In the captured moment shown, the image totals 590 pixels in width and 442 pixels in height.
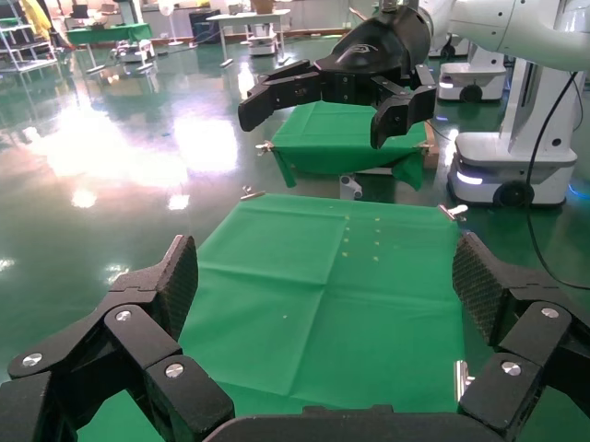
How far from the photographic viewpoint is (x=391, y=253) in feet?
2.999

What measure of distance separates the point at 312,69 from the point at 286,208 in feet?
2.472

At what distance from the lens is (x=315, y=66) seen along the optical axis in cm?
33.1

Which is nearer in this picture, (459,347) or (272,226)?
(459,347)

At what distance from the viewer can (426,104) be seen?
0.306 m

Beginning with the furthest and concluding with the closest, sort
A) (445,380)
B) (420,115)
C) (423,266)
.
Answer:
(423,266) > (445,380) > (420,115)

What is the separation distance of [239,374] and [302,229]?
1.417 ft

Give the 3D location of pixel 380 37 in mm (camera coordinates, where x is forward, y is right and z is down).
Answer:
(333, 71, -153)

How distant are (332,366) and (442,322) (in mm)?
227

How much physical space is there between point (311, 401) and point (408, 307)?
0.908ft

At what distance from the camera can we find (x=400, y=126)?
29.4cm

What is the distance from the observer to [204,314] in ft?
2.470

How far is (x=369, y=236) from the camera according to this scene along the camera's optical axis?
97.1cm

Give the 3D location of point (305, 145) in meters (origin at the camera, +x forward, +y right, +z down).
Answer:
(1.382, 0.037, -0.261)

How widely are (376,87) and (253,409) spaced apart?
1.616 feet

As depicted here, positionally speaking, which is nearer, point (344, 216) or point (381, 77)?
point (381, 77)

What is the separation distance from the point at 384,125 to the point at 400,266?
2.067 ft

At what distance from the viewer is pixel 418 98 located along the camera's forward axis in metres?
0.298

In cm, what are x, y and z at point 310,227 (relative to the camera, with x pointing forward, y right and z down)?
(100.2, 3.8, 1.7)

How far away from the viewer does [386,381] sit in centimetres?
63.3

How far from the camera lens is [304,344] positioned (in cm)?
69.6

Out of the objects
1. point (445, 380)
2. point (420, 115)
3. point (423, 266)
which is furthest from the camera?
point (423, 266)

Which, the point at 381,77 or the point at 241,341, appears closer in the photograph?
the point at 381,77
